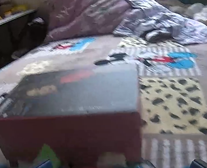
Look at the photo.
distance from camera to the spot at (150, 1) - 1.27 metres.
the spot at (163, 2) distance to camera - 1.51 metres.
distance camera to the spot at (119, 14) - 1.23 metres.
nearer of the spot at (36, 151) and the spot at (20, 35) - The spot at (36, 151).
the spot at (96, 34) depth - 1.25 metres.
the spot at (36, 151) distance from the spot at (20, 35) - 1.93 metres.
